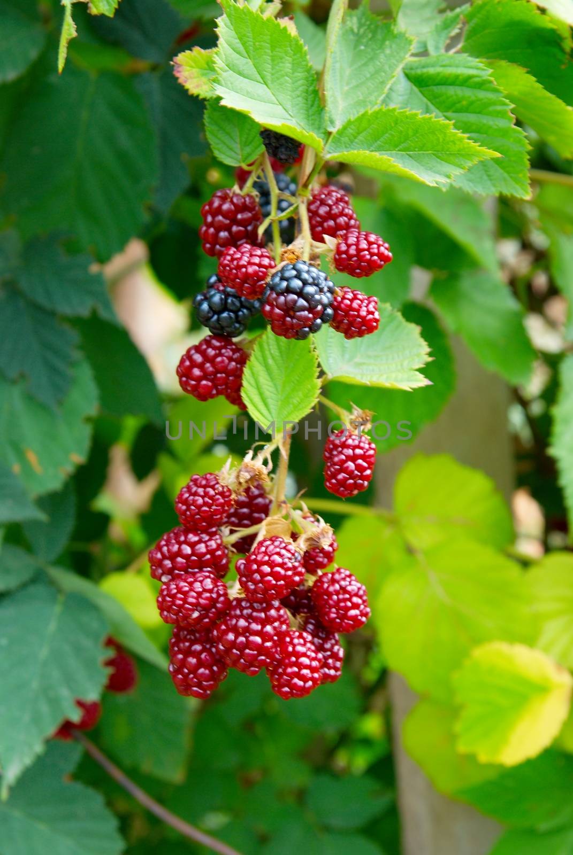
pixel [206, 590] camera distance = 12 inches
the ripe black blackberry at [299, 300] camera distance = 11 inches
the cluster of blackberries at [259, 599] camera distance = 11 inches
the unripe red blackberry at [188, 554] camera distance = 12 inches
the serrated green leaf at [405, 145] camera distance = 11 inches
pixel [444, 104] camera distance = 13 inches
